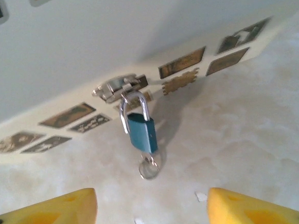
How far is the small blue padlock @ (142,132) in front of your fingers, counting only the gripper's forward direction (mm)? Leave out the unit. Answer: 52
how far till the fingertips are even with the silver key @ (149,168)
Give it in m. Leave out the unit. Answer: 0.060
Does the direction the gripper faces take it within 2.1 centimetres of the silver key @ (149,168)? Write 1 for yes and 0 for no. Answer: 0
